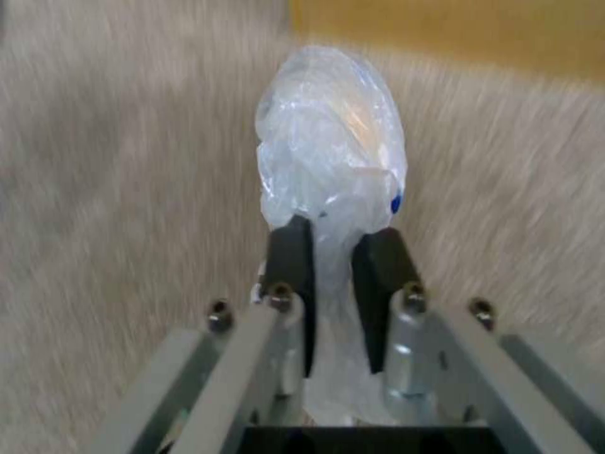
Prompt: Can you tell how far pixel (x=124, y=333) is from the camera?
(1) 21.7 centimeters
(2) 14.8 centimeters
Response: 1

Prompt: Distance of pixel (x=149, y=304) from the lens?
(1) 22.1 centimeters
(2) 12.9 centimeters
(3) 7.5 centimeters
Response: 1

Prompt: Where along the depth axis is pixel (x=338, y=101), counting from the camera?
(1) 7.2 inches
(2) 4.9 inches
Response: 2

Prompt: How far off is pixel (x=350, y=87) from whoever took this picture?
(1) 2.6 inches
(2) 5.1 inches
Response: 2

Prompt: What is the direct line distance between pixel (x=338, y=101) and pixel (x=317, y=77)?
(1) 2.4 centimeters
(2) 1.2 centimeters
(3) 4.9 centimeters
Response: 2

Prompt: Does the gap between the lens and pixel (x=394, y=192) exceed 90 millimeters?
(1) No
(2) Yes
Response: 2

